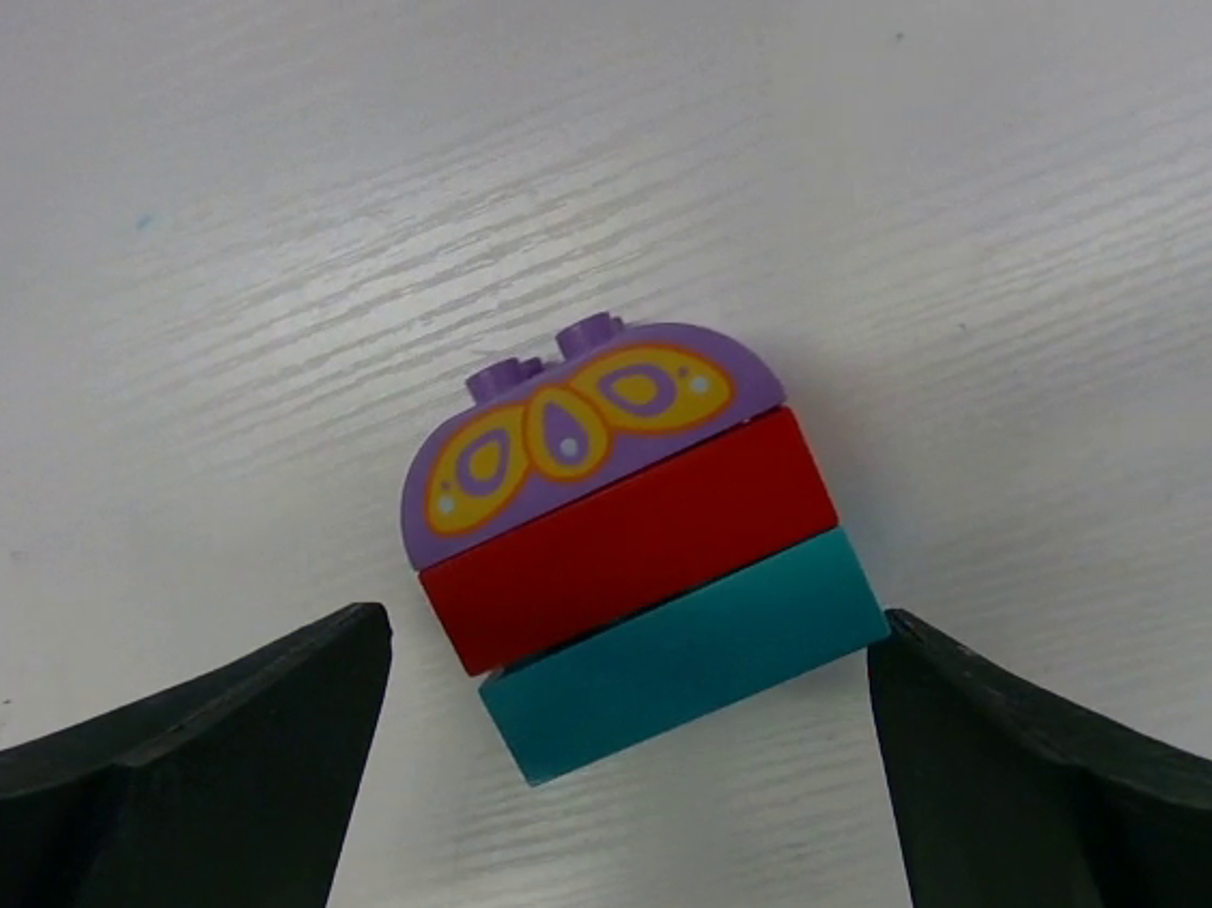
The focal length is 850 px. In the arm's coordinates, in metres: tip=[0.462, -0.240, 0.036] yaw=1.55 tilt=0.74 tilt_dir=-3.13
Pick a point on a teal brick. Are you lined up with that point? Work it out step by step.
Teal brick: at (687, 657)
Spot straight below the gripper: (621, 625)
Offset right in the image ≈ 0.012 m
Offset up in the image ≈ 0.000 m
Image right, in the arm's axes = (cos(yaw), sin(yaw)) = (cos(1.55), sin(1.55)) = (0.021, 1.000)
Image up, in the arm's axes = (-sin(yaw), cos(yaw)) = (-1.000, 0.021)
Move = offset right * image right + offset up * image up = 0.012 * (0.021, 1.000) + 0.000 * (-1.000, 0.021) = (0.000, 0.012) m
New position = tip + move = (0.462, -0.240) + (0.000, 0.012) = (0.462, -0.228) m
Distance to move = sqrt(0.000^2 + 0.012^2) = 0.012 m
Lined up (within 0.02 m)? 0.012 < 0.02, so yes
